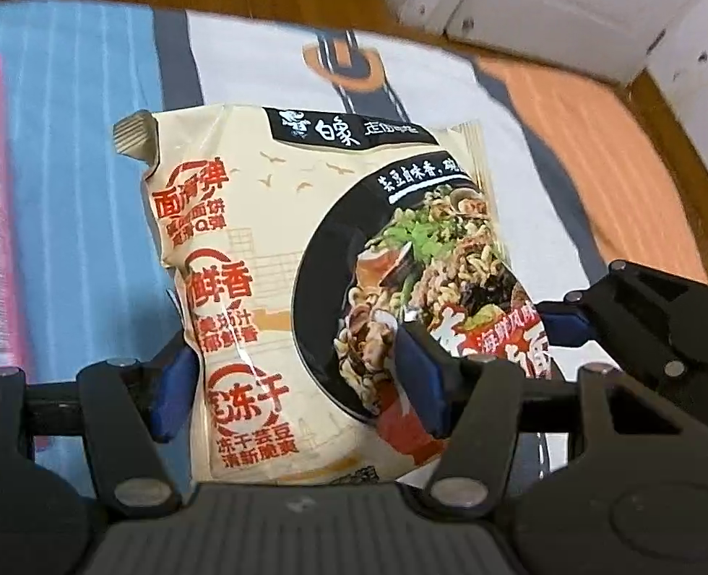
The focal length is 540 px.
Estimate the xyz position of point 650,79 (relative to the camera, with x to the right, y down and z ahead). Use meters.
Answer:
(1.115, -0.713, 1.662)

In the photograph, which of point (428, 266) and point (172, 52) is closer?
point (428, 266)

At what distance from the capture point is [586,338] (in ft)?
0.69

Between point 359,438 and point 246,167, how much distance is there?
8.6cm

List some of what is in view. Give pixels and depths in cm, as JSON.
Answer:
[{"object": "striped bed sheet", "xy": [89, 170], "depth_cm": 33.9}]

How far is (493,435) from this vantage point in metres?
0.08

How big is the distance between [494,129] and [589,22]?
1.28 metres

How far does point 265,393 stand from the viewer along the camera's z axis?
0.461 feet

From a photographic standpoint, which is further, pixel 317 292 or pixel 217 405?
pixel 317 292

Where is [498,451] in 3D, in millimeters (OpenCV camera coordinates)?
(21, 24, 75)

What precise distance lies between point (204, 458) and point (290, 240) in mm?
67

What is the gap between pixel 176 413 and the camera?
0.12 meters

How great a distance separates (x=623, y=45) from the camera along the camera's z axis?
1.55m

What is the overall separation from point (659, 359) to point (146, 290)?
11.15 inches

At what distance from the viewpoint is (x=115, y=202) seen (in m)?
0.34

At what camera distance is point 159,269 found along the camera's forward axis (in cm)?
33.1

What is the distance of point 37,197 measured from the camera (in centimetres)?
31.5

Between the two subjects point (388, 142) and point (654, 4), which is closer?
point (388, 142)
